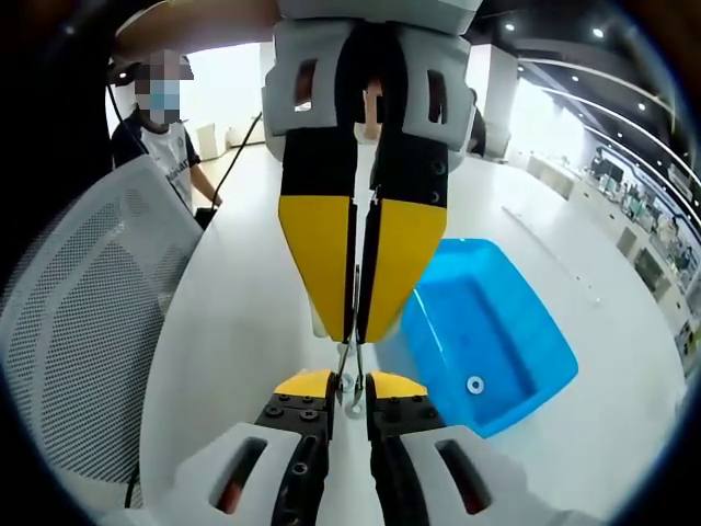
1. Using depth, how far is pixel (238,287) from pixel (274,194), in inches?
Somewhere around 9.0 inches.
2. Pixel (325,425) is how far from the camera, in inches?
Approximately 2.5 inches.
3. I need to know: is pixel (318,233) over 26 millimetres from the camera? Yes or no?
Yes.
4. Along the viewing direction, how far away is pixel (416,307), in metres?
0.163 metres.
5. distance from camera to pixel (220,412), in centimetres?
About 12.5 centimetres.
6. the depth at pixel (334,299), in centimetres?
That's 7.0 centimetres.
